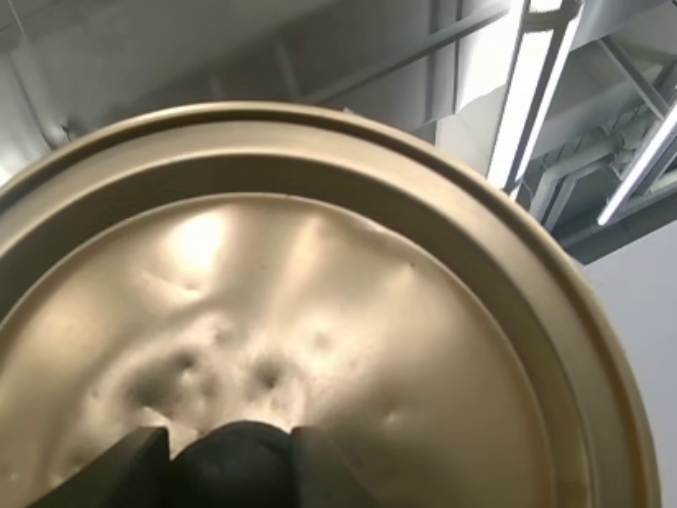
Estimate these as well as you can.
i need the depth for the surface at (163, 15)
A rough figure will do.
5 feet.
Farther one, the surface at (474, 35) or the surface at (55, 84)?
The surface at (474, 35).
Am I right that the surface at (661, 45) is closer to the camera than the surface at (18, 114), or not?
No.
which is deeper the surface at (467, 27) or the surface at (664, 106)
The surface at (664, 106).
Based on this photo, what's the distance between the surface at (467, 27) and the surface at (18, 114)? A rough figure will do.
4 feet.
